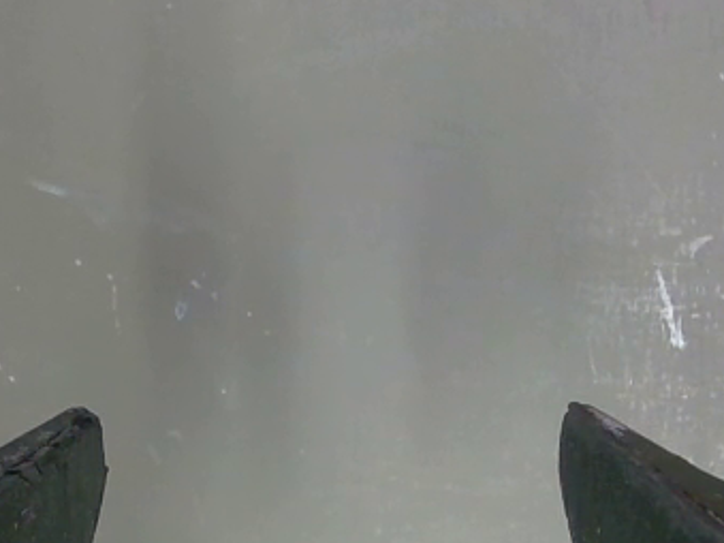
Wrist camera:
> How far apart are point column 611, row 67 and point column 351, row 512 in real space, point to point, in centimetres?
17
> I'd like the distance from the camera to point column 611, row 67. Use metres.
0.28
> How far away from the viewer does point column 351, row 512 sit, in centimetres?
29
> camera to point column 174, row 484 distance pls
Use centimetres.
29
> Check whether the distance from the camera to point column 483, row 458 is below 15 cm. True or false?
false
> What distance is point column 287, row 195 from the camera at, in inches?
11
